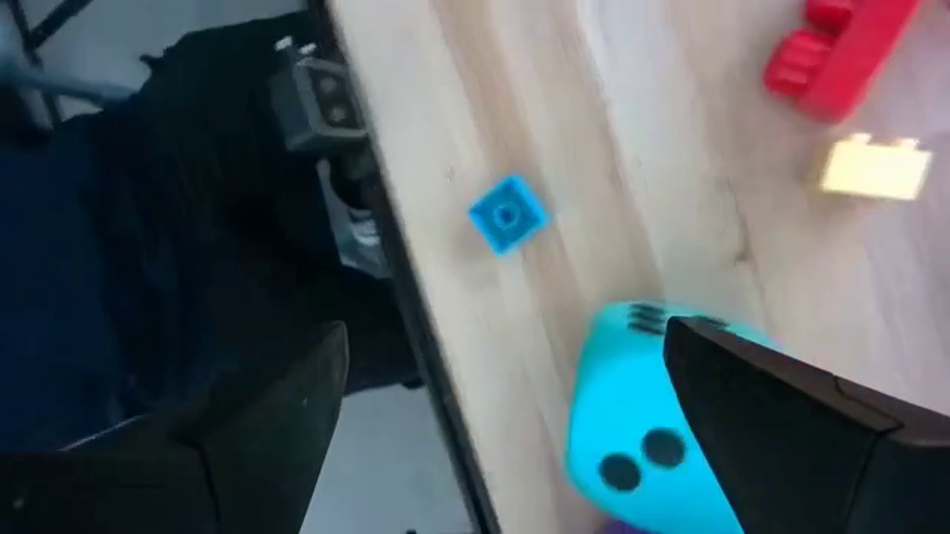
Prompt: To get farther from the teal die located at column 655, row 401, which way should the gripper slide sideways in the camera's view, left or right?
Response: left

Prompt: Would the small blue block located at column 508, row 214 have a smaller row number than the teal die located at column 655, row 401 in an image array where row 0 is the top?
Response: yes

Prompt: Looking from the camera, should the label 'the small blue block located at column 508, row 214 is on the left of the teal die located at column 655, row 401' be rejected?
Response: no

